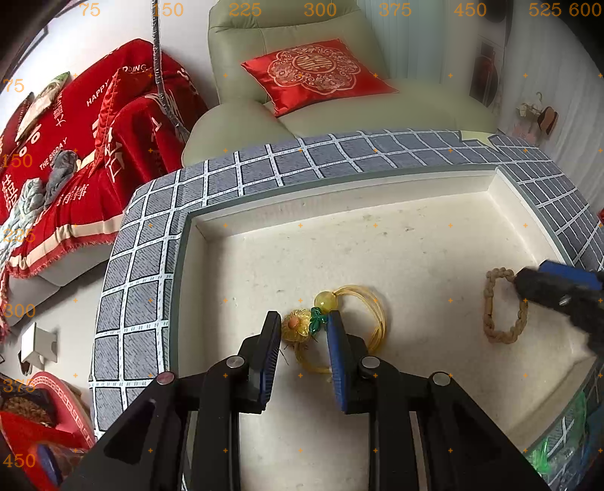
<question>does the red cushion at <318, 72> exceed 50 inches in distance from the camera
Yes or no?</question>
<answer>no</answer>
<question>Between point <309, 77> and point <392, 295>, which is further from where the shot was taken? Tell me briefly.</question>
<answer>That's point <309, 77>.</answer>
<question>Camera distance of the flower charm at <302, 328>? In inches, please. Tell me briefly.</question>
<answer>Roughly 5.0 inches from the viewpoint.</answer>
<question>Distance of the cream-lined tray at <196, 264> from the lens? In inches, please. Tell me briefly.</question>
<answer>Its depth is about 5.8 inches.</answer>
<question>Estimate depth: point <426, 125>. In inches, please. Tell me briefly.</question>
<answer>Somewhere near 18.4 inches.</answer>
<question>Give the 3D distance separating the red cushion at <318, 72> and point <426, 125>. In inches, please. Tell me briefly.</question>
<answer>My estimate is 14.9 inches.</answer>
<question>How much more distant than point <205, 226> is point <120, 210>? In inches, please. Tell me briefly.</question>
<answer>Approximately 16.2 inches.</answer>
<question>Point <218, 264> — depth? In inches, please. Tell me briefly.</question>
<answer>About 6.5 inches from the camera.</answer>
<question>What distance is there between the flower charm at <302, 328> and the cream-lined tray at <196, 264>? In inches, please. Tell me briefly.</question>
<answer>It's about 3.3 inches.</answer>
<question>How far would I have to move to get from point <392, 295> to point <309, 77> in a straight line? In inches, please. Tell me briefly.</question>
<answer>About 28.3 inches, straight-line.</answer>
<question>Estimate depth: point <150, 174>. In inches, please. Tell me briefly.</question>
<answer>I'd estimate 21.5 inches.</answer>
